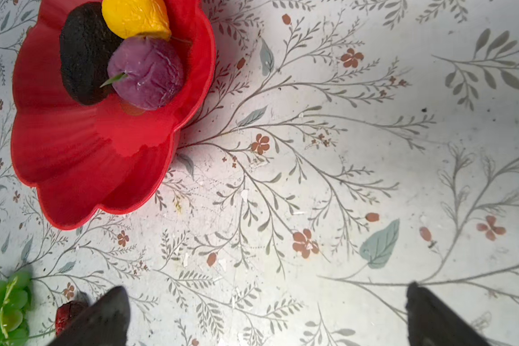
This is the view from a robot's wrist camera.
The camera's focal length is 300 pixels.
required lateral move for the purple round fruit:
Left
lateral correction for the red flower-shaped fruit bowl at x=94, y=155:
Left by 17.4 cm
Cam view up-or-down from the gripper axis for the purple round fruit:
Up
